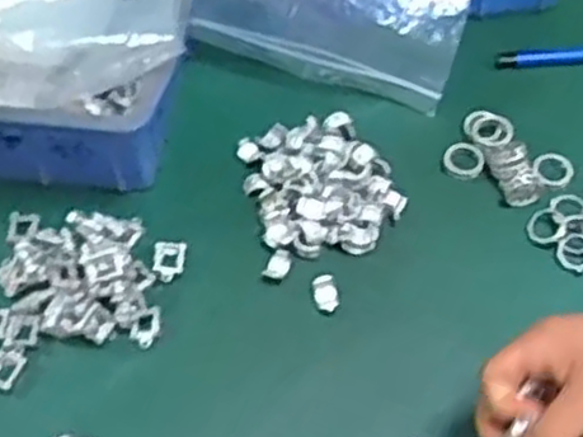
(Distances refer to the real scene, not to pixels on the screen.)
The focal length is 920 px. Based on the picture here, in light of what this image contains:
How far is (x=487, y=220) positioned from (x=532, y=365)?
0.168m

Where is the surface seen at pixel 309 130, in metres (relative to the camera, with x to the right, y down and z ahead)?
(0.012, -0.055, 0.586)

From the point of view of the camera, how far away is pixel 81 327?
1.721 feet

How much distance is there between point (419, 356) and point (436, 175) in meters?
0.131

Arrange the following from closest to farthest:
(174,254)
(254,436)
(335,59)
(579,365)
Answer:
(579,365)
(254,436)
(174,254)
(335,59)

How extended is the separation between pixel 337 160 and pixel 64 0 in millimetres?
187

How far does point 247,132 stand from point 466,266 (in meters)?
0.176

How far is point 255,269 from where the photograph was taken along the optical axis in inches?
21.76

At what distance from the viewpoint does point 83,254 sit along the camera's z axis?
1.782ft

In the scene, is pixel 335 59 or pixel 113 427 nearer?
pixel 113 427

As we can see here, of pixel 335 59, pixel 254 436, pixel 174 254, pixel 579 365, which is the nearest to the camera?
pixel 579 365

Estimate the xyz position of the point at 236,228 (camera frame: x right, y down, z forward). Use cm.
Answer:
(-3.3, 0.6, 57.3)

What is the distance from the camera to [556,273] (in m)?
0.543

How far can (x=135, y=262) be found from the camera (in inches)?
21.76

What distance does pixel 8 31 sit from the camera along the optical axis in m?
0.585

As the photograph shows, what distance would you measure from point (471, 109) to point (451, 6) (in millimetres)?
71

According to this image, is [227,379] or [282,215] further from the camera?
[282,215]

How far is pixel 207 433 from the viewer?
493mm

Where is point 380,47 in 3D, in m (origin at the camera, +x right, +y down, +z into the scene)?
(0.059, -0.113, 0.615)

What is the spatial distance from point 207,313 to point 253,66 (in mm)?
190

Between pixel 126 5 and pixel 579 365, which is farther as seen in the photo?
pixel 126 5

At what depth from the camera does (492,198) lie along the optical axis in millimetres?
581

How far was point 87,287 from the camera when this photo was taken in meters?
0.533
